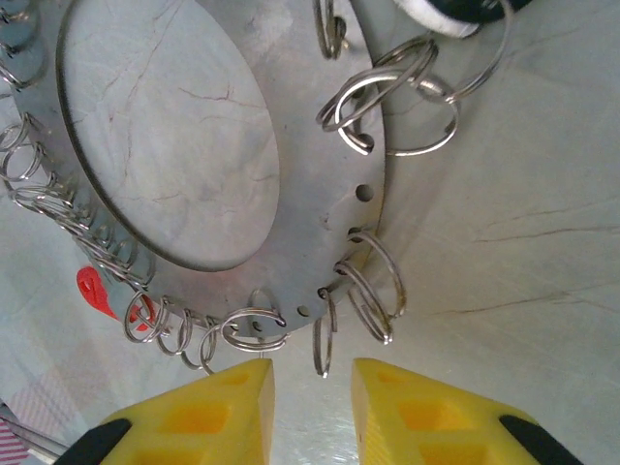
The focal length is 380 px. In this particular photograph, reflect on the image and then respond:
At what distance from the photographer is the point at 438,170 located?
0.259ft

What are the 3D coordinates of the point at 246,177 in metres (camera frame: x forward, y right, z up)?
(0.105, -0.016, 0.015)

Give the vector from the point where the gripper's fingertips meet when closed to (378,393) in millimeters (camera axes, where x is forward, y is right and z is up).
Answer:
(-22, 12, 5)

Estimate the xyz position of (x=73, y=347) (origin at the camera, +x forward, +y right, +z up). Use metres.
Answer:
(0.240, -0.148, -0.072)

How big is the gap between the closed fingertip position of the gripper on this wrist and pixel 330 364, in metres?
0.034

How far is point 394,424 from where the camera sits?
61 millimetres

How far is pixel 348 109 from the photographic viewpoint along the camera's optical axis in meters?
0.082

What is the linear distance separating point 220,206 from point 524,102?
0.082 meters

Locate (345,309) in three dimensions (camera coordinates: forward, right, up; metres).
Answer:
(0.110, 0.012, -0.022)

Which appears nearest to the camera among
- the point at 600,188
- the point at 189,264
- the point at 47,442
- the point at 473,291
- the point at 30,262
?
the point at 600,188

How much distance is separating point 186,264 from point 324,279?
57 mm

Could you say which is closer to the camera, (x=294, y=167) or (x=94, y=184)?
(x=294, y=167)

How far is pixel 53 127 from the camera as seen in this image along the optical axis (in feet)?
0.449

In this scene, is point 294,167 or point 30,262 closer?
point 294,167

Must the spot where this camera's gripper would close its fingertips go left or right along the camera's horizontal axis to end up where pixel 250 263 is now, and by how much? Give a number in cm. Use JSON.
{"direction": "left", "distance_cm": 1.9}

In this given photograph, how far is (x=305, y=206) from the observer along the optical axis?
10.0 cm

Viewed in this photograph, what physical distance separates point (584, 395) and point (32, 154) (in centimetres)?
20.0

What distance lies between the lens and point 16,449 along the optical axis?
51.4 centimetres

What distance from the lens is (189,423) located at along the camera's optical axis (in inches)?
2.85

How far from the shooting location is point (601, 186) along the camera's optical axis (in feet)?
0.219

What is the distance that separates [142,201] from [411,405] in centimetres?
10.8

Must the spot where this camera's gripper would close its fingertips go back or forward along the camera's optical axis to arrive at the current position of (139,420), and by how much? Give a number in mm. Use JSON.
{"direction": "back", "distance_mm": 29}

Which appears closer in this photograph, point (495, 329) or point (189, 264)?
point (495, 329)

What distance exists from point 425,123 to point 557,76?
2.3cm

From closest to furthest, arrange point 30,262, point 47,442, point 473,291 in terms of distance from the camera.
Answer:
point 473,291
point 30,262
point 47,442

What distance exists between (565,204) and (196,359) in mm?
150

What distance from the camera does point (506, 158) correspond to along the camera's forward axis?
7.2cm
